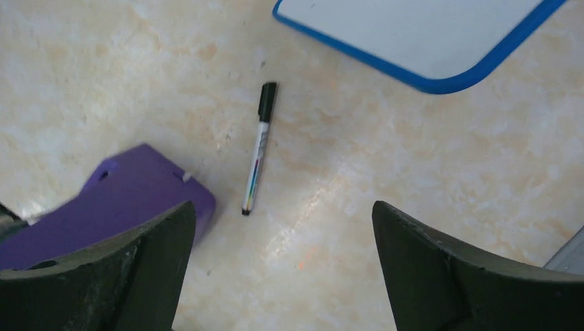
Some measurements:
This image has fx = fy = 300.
| finger-to-marker seen at column 270, row 86 gap | 18.1 centimeters |
